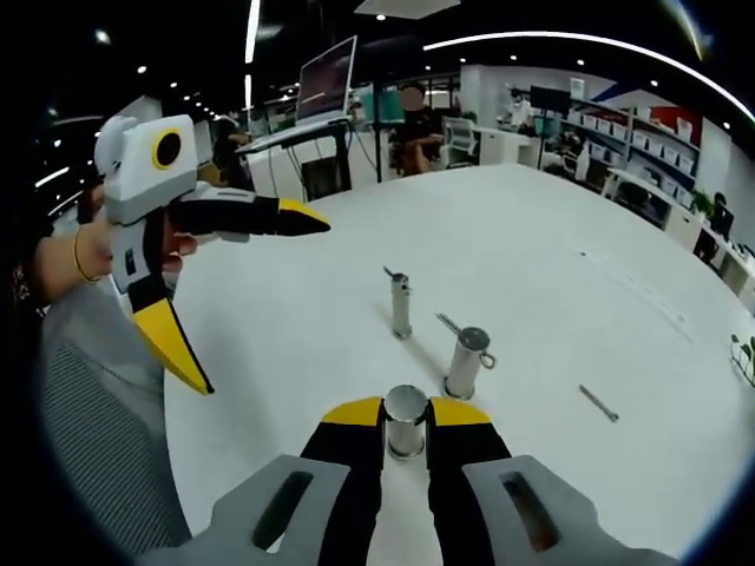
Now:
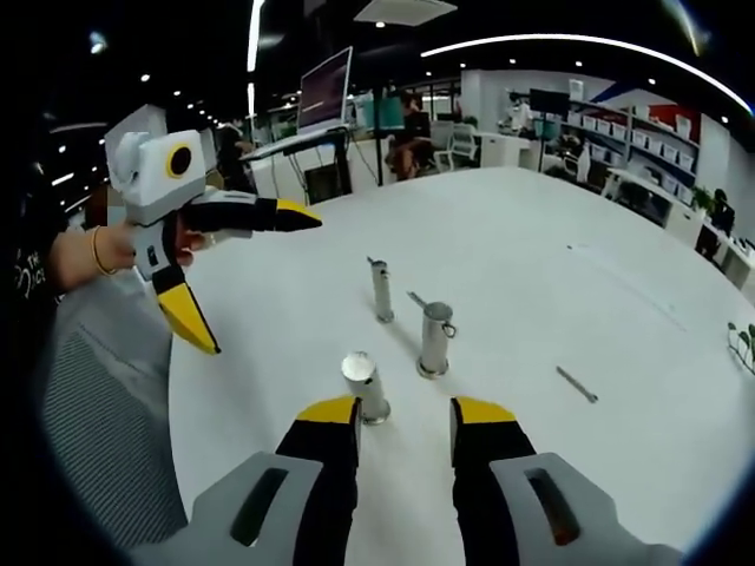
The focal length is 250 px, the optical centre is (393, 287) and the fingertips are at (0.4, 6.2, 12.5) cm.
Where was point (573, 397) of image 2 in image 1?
[595, 416]
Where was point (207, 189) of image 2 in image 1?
[198, 185]
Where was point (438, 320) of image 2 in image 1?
[475, 350]
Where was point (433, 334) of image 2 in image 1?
[467, 362]
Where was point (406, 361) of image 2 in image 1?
[428, 383]
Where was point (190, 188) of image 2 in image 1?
[179, 181]
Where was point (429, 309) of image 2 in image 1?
[465, 337]
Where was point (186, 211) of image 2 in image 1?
[174, 209]
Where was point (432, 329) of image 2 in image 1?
[467, 358]
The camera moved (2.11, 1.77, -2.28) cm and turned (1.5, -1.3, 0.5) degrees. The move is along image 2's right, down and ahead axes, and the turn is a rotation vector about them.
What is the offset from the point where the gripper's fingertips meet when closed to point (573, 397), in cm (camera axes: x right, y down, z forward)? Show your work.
In image 1: (595, 416)
Lens distortion: too large to triangulate
Depth by eye ≈ 15.6 cm
Right of the camera ≈ 15.2 cm
Down from the camera ≈ 9.3 cm
Offset = (right, down, depth) - fingertips = (15.2, 9.3, 15.6) - (0.4, 6.2, 12.5) = (14.8, 3.1, 3.1) cm
Is that point where the fingertips would close? no
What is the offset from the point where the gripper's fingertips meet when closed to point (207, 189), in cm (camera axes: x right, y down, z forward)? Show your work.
In image 1: (198, 185)
Lens distortion: too large to triangulate
Depth by eye ≈ 18.7 cm
Right of the camera ≈ -19.0 cm
Down from the camera ≈ -10.0 cm
Offset = (right, down, depth) - fingertips = (-19.0, -10.0, 18.7) - (0.4, 6.2, 12.5) = (-19.4, -16.2, 6.2) cm
Is that point where the fingertips would close? no
